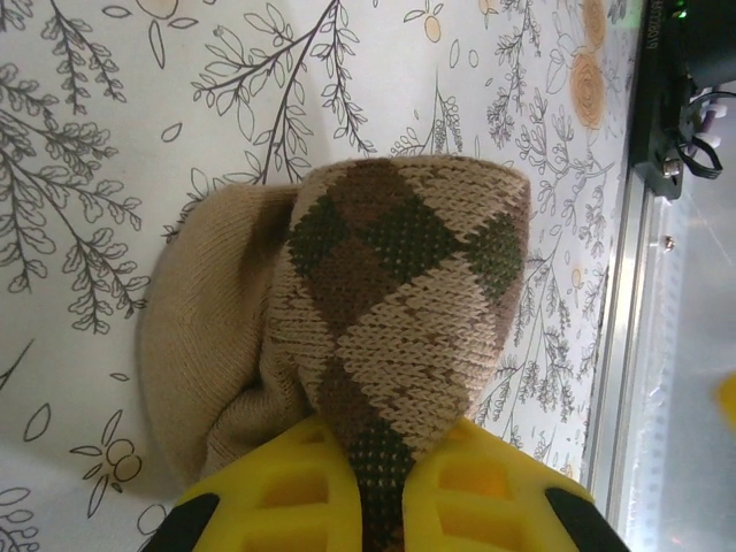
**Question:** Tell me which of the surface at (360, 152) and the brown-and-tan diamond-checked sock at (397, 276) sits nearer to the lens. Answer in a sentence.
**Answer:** Of the surface at (360, 152) and the brown-and-tan diamond-checked sock at (397, 276), the shallower in depth is the brown-and-tan diamond-checked sock at (397, 276).

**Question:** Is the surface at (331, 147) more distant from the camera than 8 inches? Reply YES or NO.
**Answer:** NO

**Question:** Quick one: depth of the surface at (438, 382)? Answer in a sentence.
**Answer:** Relative to the camera, the surface at (438, 382) sits at a depth of 71 millimetres.

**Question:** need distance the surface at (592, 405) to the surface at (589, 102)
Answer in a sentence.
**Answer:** The distance from the surface at (592, 405) to the surface at (589, 102) is 157 millimetres.

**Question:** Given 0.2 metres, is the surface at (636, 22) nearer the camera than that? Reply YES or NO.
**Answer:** NO

